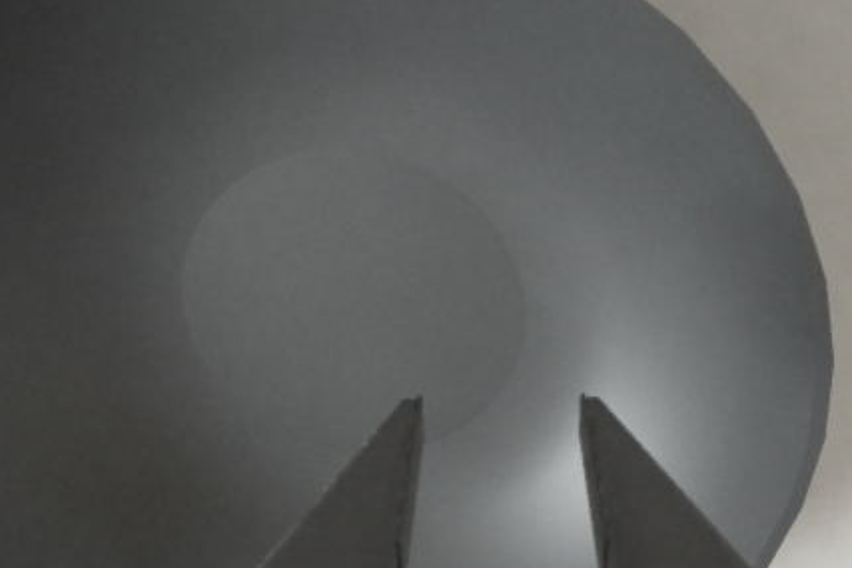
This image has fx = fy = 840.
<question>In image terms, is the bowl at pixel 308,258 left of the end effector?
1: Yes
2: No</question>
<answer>1</answer>
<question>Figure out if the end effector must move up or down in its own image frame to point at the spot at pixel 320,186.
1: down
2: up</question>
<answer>2</answer>
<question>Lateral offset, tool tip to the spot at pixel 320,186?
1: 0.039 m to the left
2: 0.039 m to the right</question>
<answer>1</answer>
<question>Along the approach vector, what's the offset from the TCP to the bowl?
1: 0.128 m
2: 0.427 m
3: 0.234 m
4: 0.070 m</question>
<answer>4</answer>
